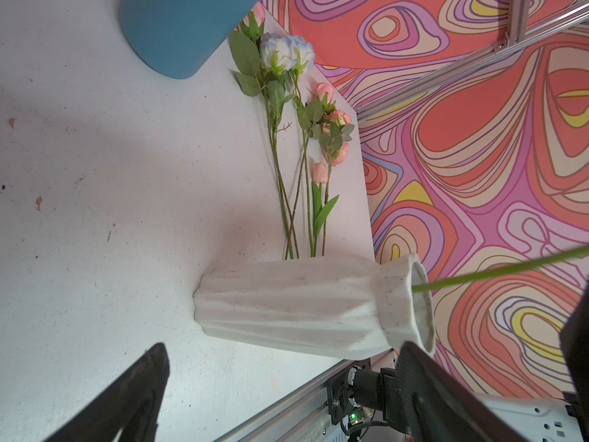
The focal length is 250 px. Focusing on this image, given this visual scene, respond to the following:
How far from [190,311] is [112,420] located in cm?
23.8

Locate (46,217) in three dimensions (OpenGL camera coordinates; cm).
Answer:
(-20.8, 0.3, -19.6)

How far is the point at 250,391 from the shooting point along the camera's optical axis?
0.33 m

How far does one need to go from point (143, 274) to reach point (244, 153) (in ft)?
0.76

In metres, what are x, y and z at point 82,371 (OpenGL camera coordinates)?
(-0.178, -0.118, -0.200)

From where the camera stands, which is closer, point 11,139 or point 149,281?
point 11,139

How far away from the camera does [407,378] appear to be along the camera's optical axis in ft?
0.30

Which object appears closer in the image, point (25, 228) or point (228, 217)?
point (25, 228)

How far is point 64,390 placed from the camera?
0.19 meters

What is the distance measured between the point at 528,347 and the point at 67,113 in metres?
0.93

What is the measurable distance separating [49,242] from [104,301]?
6.5cm

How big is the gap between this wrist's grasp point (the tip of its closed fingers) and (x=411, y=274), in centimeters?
11.0

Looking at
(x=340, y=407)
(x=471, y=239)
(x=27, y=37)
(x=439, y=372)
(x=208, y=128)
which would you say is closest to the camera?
(x=439, y=372)

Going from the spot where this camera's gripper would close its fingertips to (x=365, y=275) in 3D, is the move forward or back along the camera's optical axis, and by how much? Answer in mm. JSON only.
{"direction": "forward", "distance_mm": 88}

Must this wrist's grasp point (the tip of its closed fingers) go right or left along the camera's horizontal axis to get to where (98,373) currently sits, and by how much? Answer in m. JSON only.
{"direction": "left", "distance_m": 0.166}

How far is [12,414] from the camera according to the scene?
167 mm

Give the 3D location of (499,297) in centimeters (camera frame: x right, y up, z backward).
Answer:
(51.1, -17.8, -64.8)

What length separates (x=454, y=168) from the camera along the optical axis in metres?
0.74

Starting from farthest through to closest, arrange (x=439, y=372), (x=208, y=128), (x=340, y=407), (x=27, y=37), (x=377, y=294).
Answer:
(x=340, y=407)
(x=208, y=128)
(x=27, y=37)
(x=377, y=294)
(x=439, y=372)

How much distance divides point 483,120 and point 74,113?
2.978ft

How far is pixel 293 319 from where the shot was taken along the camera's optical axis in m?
0.20

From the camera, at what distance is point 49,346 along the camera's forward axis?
0.610ft

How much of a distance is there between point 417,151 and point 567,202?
1.181 feet

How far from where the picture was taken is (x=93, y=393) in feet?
0.67

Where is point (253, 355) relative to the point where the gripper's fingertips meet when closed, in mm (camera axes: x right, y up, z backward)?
(-53, -127, -251)

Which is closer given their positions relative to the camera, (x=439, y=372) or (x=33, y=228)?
(x=439, y=372)

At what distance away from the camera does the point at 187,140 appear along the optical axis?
317 millimetres
